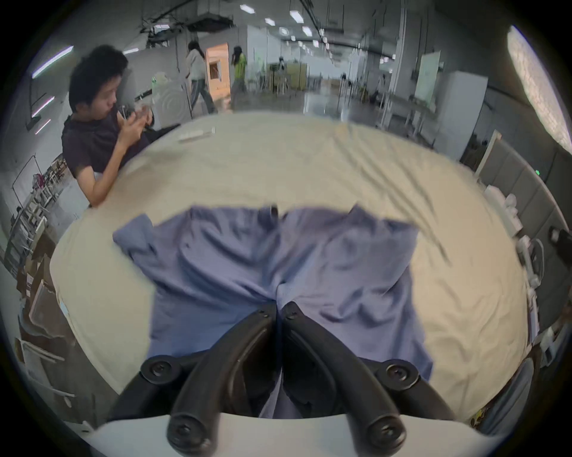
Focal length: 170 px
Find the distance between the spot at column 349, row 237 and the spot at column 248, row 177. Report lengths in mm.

254mm

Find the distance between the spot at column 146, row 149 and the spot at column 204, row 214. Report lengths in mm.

701mm

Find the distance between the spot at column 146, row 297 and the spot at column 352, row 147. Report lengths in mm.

673mm

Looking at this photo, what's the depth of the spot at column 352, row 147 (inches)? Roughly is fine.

20in

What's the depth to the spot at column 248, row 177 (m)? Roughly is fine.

0.36m

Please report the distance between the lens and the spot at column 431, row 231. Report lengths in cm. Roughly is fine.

28cm

